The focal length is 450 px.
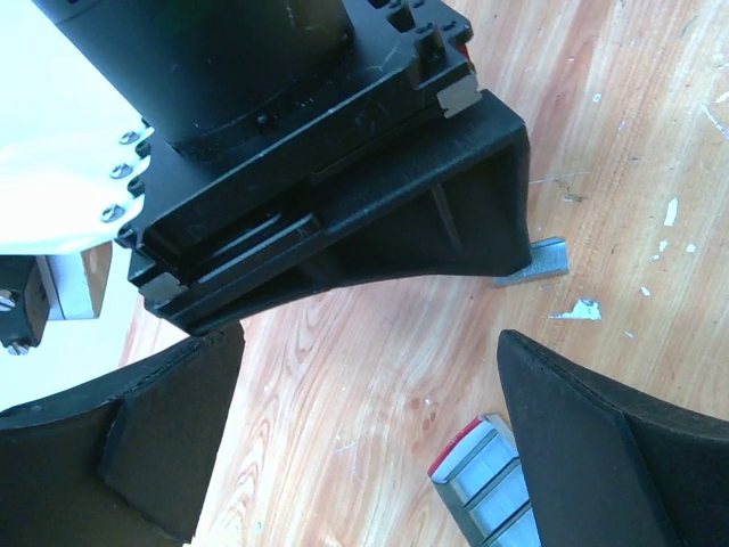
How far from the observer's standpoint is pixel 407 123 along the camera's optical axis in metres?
0.103

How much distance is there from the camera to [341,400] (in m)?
0.239

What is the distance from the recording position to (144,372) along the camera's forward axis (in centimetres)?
9.6

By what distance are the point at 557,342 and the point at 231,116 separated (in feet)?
0.433

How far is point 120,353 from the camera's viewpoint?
0.533 meters

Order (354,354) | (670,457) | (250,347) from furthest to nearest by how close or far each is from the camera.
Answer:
(250,347) → (354,354) → (670,457)

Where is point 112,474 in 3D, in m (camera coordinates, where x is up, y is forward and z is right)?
(-0.034, 0.076, -0.045)

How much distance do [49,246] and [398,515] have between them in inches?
6.79

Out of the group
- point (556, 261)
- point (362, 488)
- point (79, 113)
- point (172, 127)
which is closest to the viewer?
point (172, 127)

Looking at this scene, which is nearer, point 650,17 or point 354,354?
point 650,17

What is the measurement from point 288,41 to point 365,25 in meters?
0.025

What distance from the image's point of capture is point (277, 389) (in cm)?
28.4

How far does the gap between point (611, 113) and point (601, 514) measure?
0.459 ft

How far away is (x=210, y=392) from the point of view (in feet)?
0.393

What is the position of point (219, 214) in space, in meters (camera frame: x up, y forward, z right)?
(0.014, 0.098, -0.034)

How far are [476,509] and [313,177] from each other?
0.451ft

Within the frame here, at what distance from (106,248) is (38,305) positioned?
0.081 feet

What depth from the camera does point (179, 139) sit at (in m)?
0.101

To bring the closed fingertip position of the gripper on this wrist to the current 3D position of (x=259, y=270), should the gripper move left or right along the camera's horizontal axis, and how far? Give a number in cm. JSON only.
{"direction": "left", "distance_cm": 2.6}

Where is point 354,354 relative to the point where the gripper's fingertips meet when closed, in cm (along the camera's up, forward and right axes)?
(-2.3, 8.9, -0.8)

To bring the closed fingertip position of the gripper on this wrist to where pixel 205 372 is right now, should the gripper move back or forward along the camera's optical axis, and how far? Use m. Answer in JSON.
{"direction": "back", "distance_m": 0.032}

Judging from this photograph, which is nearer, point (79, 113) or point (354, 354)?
point (354, 354)

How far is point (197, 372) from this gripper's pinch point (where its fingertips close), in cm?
5.8

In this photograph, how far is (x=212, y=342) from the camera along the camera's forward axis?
4.81 inches

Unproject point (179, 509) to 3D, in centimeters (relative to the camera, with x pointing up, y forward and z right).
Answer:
(-5.4, 10.3, -4.5)

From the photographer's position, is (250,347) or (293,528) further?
(250,347)

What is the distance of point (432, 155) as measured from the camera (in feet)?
0.339
